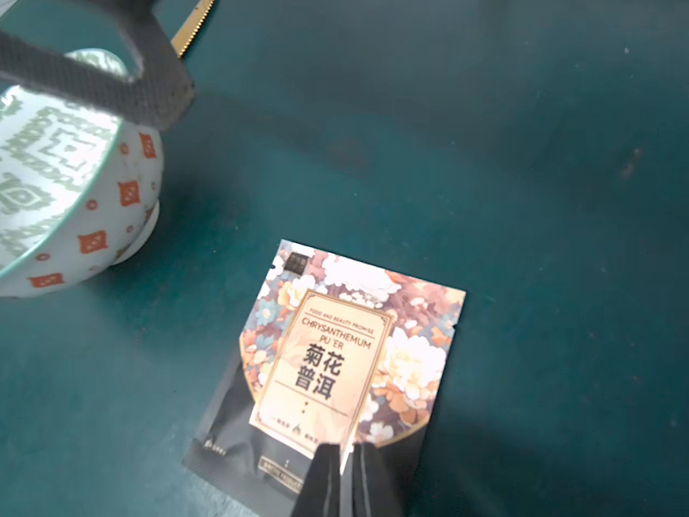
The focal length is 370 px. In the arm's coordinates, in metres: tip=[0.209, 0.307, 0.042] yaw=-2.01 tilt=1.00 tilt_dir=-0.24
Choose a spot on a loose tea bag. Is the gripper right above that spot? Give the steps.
Loose tea bag: at (355, 358)
Spot straight below the gripper: (365, 469)
Offset right in the image: about -0.002 m
Offset up in the image: about 0.033 m
Image right, in the arm's axes = (cos(yaw), sin(yaw)) = (cos(-2.01), sin(-2.01)) = (-0.425, -0.905)
Image up, in the arm's axes = (-sin(yaw), cos(yaw)) = (0.905, -0.425)
Move = offset right * image right + offset up * image up = -0.002 * (-0.425, -0.905) + 0.033 * (0.905, -0.425) = (0.031, -0.012) m
New position = tip + move = (0.209, 0.307) + (0.031, -0.012) = (0.240, 0.295) m
Distance to move = sqrt(0.031^2 + (-0.012)^2) = 0.033 m
Lined up (within 0.02 m)? 0.033 >= 0.02, so no
